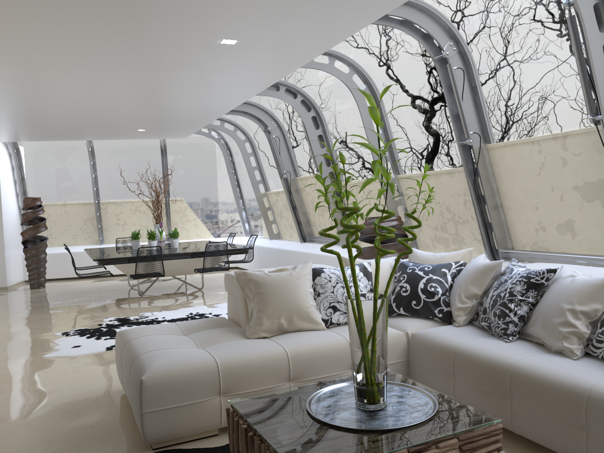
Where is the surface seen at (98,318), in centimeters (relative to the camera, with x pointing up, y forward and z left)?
(-125, 706, 275)

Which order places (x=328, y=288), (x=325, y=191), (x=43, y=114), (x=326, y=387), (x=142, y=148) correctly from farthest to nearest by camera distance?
(x=142, y=148) > (x=43, y=114) > (x=328, y=288) > (x=326, y=387) > (x=325, y=191)

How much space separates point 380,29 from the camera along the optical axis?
18.1ft

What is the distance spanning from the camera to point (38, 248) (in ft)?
33.8

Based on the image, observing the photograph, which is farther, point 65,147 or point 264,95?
point 65,147

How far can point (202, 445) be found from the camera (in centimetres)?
308

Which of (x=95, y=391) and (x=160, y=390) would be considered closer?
(x=160, y=390)

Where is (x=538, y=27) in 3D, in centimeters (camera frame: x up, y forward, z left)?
(167, 438, -198)

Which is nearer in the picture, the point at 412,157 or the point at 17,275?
the point at 412,157

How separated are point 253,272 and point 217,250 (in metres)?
4.21

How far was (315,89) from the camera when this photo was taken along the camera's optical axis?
7576mm

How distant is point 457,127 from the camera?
5231mm

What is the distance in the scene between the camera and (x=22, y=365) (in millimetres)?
4939

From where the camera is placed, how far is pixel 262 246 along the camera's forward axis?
10.7m

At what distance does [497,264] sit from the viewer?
3625 millimetres

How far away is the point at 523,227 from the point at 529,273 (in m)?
2.03

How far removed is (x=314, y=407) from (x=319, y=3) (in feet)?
9.57

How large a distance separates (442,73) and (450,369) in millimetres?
3053

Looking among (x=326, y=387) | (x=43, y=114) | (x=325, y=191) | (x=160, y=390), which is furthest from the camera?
(x=43, y=114)

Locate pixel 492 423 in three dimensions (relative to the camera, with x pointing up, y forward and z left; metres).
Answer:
(-0.86, 2.28, -0.83)

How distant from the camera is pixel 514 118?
16.2 feet

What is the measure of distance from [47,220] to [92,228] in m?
0.97

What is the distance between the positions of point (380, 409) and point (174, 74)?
4.52m
